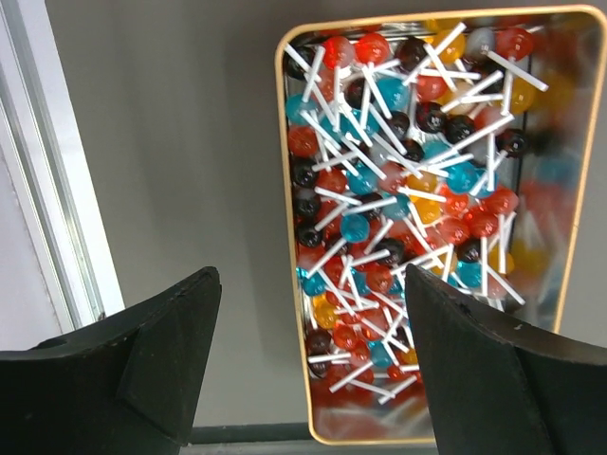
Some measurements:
**Note to self: check how much farther the surface at [380, 28] is from the camera than the surface at [156, 436].**
The surface at [380, 28] is farther by 0.056m.

**The surface at [117, 419] — depth?**
Approximately 0.074m.

**I want to know how far the surface at [206, 141] is from the camera.**
The depth is 0.188m.

**What's the depth of the surface at [81, 94] in this frame?**
0.183m from the camera.

**The surface at [70, 385] is how far from the camera?**
I'd estimate 0.059m.

**the depth at the surface at [505, 176]?**
About 0.187m.

